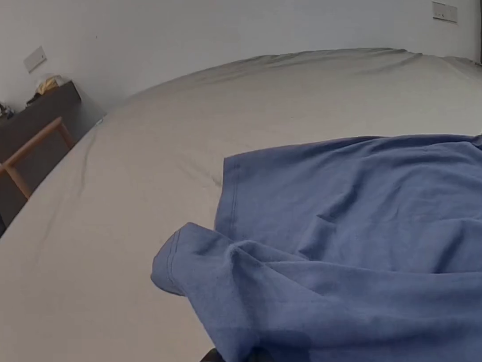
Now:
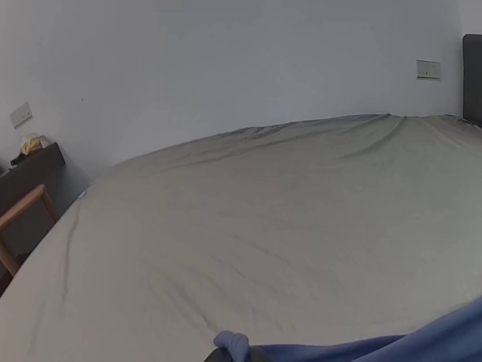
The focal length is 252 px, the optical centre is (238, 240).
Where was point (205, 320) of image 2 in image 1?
[215, 181]
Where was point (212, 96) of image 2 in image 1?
[226, 26]
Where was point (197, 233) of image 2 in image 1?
[210, 126]
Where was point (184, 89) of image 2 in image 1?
[198, 20]
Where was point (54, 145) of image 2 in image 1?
[69, 83]
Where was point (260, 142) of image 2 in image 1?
[274, 65]
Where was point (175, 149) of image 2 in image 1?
[191, 77]
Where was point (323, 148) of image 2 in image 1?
[335, 68]
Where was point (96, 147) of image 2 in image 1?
[111, 81]
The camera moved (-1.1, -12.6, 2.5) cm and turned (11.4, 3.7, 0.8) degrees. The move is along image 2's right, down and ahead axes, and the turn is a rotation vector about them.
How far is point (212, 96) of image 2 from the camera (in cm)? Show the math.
Same point in image 1: (226, 26)
Lens distortion: too large to triangulate
Depth ≈ 100.8 cm
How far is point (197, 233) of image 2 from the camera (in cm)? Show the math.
Same point in image 1: (210, 126)
Lens distortion: too large to triangulate
Depth ≈ 51.4 cm
